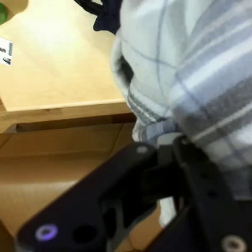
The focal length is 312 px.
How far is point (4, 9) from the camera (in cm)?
85.9
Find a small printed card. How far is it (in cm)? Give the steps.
Position in the image: (3, 50)
Opposite edges: (3, 38), (3, 64)
Size in pixels = 64 - 38 = 26 px
True size ≈ 8.0 cm
Depth = focal length * true size / size in pixels = 312 * 8.0 / 26 = 96.0 cm
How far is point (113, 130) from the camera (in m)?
1.414
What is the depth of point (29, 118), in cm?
163.5
